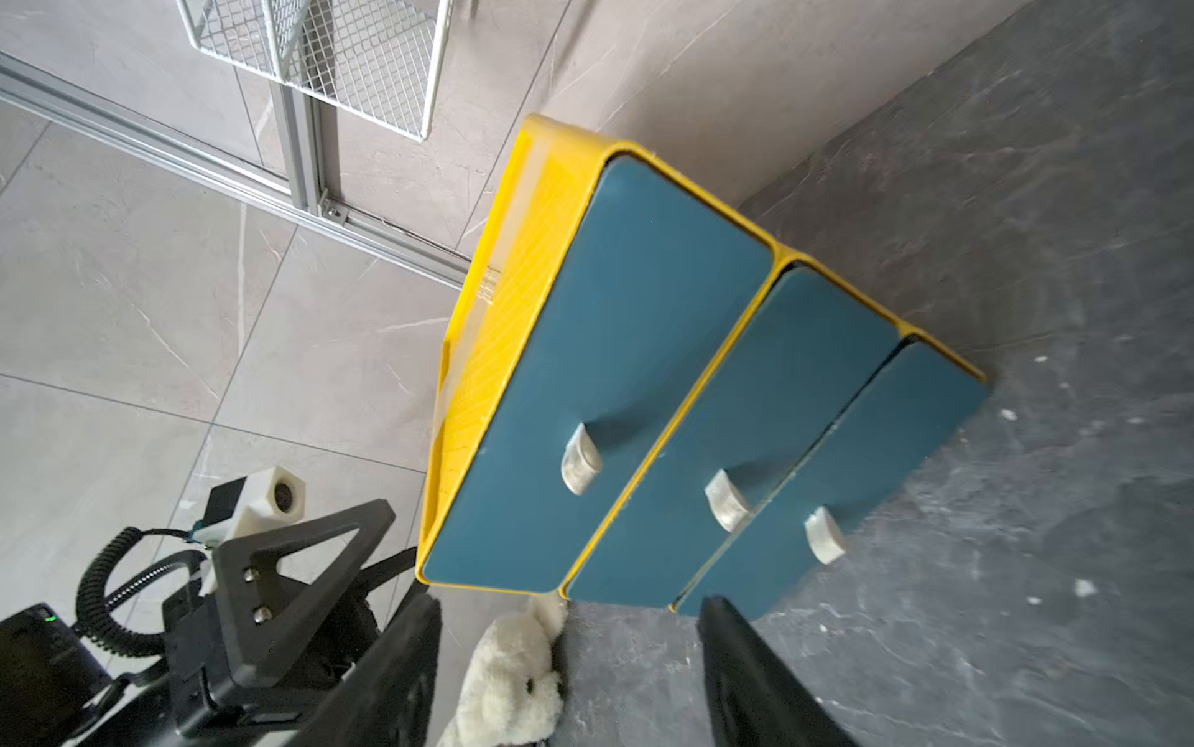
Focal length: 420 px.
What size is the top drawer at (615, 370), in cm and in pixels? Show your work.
True span ~ 17.3 cm
Opposite edges: (511, 589), (697, 199)
Span in the image = sqrt((697 - 511)**2 + (589 - 199)**2) = 432 px
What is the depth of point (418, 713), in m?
0.09
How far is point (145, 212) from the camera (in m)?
0.49
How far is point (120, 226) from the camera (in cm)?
48.0
